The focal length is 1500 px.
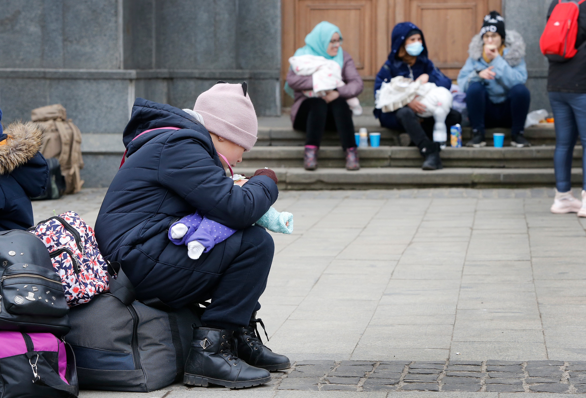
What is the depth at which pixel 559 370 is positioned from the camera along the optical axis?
6.16 metres

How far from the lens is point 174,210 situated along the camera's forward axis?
238 inches

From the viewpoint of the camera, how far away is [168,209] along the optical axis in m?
6.02

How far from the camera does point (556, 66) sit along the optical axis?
13.2 meters

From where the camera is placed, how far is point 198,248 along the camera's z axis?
585 centimetres

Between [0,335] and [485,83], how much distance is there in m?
12.7

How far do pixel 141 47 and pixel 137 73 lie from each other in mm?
1190

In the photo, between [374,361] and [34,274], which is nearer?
[34,274]

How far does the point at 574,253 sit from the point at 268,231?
12.5 ft

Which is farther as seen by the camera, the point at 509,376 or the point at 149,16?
the point at 149,16

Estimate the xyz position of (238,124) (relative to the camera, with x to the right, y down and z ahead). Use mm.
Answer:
(-233, -318, 6359)

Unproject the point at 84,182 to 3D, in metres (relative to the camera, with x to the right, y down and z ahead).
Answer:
(-2.56, -0.21, 18.37)

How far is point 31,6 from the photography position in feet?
59.1

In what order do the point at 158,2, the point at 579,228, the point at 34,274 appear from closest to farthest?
the point at 34,274
the point at 579,228
the point at 158,2

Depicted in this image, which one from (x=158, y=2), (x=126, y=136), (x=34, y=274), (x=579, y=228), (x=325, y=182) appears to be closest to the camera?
(x=34, y=274)

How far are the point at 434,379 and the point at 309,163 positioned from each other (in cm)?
1115

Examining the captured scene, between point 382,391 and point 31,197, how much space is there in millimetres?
1733

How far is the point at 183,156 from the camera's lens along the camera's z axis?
19.1ft

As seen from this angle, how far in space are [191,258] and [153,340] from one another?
0.37 meters

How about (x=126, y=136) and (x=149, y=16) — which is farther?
(x=149, y=16)

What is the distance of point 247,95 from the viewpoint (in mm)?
6629

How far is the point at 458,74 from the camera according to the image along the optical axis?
20531mm

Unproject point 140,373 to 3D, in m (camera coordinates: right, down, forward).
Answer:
(-0.59, 0.68, 5.84)
